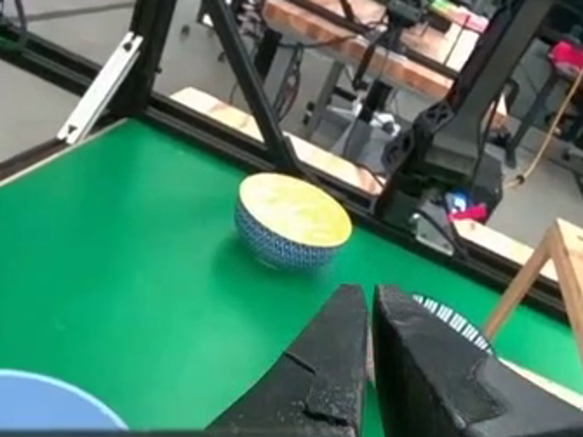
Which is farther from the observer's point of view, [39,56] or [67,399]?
[39,56]

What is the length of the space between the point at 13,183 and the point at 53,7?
339.8 cm

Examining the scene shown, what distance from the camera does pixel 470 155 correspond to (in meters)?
0.632

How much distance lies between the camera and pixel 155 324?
454 millimetres

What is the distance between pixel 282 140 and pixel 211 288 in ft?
0.860

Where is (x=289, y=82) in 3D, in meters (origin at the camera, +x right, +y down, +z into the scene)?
(-0.003, -0.456, 1.915)

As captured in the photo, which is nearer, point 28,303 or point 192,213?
point 28,303

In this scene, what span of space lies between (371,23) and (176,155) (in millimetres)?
1391

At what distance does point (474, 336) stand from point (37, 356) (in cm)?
35.5

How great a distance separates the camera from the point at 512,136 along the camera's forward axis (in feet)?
14.650

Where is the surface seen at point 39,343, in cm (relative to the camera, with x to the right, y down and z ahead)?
(-17.3, 8.6, 40.1)

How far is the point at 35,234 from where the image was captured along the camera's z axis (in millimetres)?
495

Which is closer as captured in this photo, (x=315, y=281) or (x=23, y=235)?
(x=23, y=235)

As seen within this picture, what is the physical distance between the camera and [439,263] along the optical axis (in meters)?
0.701

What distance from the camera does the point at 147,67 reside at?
70.8cm

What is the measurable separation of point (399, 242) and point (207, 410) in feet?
1.224

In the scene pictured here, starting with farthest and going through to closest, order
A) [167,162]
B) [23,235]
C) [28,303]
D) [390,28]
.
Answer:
1. [390,28]
2. [167,162]
3. [23,235]
4. [28,303]

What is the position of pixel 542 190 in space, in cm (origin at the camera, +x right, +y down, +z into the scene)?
(173.7, -19.4, 382.5)

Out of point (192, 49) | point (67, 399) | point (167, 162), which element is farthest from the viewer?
point (192, 49)

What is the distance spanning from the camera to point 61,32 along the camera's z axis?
10.608ft

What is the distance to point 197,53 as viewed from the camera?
3360 millimetres

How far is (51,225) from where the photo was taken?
1.678ft

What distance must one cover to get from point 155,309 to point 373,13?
1.793 meters
